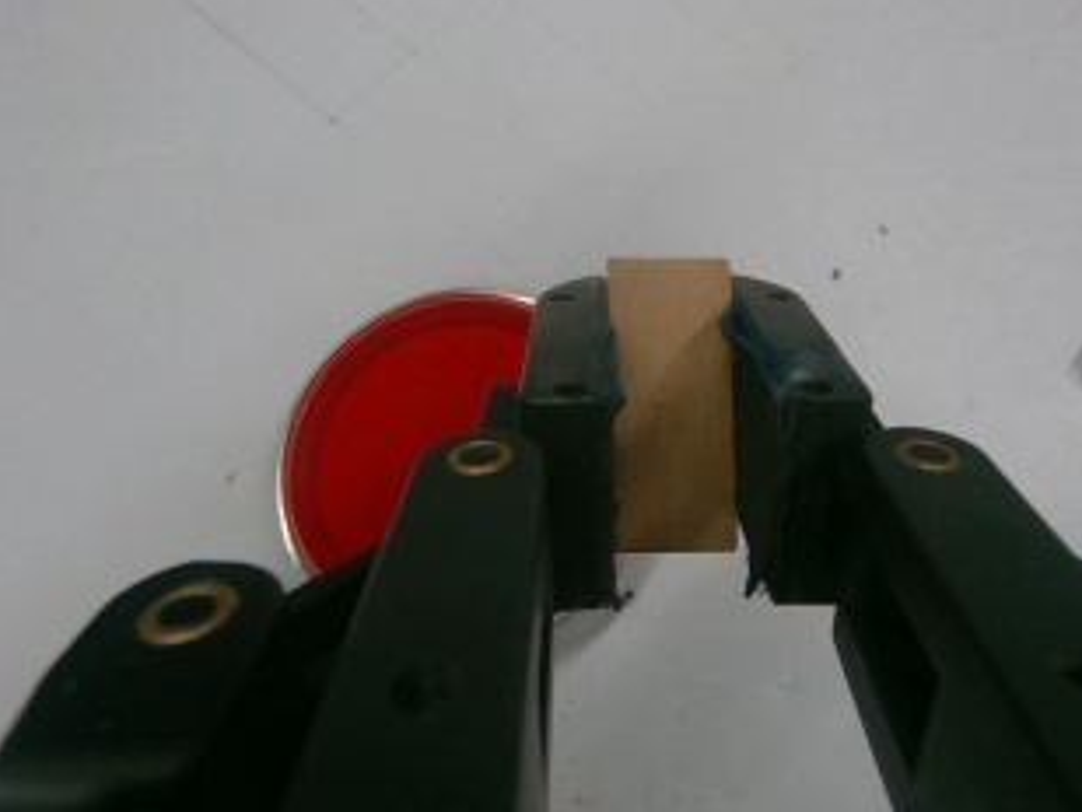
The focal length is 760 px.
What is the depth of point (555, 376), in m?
0.088
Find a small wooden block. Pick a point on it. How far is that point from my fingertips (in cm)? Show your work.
Where the fingertips would meet: at (657, 359), depth ≈ 10.8 cm
Small wooden block: at (667, 295), depth ≈ 10.6 cm
Ahead = object depth - fingertip depth = 10.6 - 10.8 = -0.2 cm
Right of the fingertips ≈ 0.1 cm
Down from the fingertips ≈ -0.9 cm
Distance = √(ahead² + right² + down²) = √((-0.2)² + 0.1² + (-0.9)²) = 0.9 cm
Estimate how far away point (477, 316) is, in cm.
17.2
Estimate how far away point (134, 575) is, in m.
0.168
